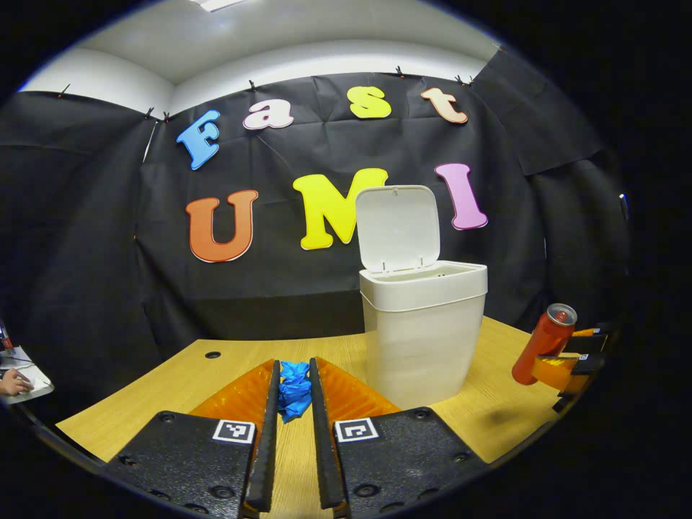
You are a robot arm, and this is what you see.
The depth at the white garbage bin at (422, 339) is 25.7 cm.
The distance from the camera to the crumpled blue paper at (294, 390) is 10.8 cm.
The distance separating the white garbage bin at (422, 339) and the spot at (174, 211) is roughly 89.4 cm.
The picture puts the spot at (174, 211) at a depth of 66.7 cm.
Comparing the spot at (400, 290) and the wooden desk at (184, 390), the smaller distance from the camera belongs to the spot at (400, 290).
The spot at (152, 129) lies at a distance from the crumpled blue paper at (294, 390) of about 129.6 cm.
The wooden desk at (184, 390) and the spot at (255, 357) are 20.8 cm apart.
